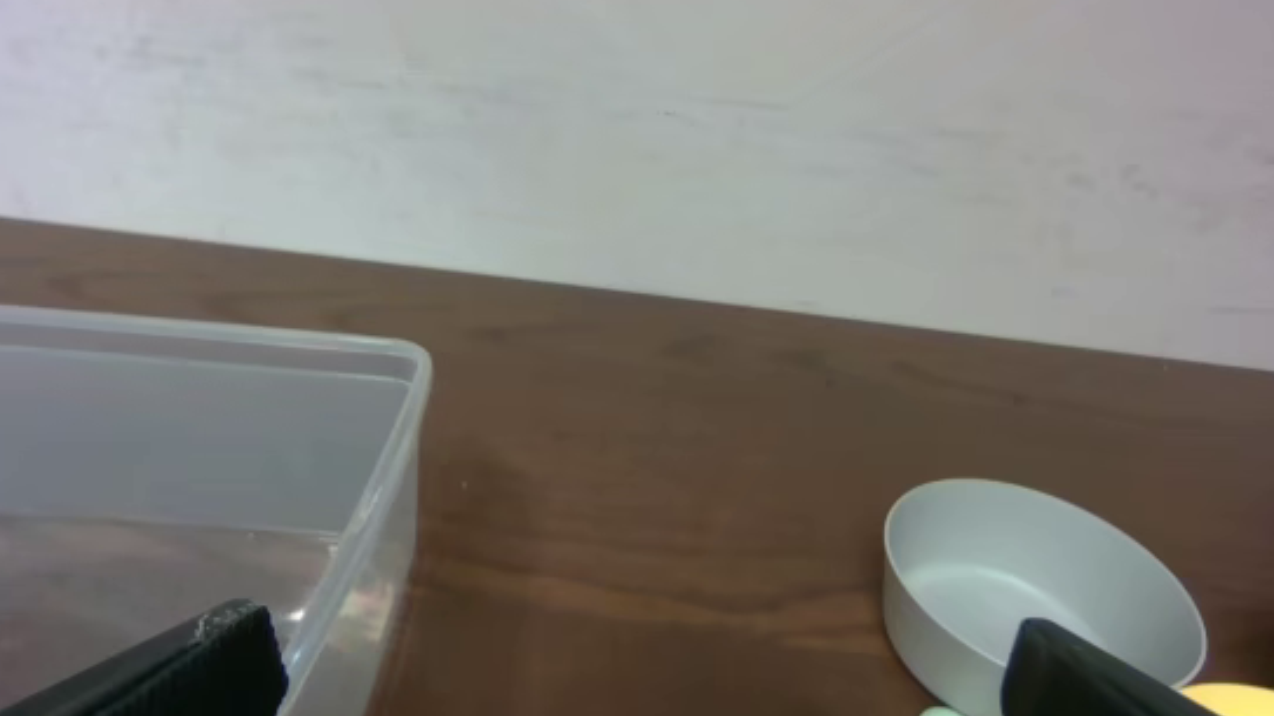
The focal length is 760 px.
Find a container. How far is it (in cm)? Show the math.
Location: (1005, 555)
Edges: (889, 627), (1157, 559)
Apparent span = √((1157 − 889)² + (627 − 559)²) = 276 px
Actual span ≈ 11.9 cm
Distance = focal length × actual span ÷ apparent span = 760 × 11.9 ÷ 276 = 32.8 cm
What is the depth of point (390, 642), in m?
0.304
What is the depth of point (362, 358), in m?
0.301
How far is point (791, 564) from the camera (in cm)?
36.4
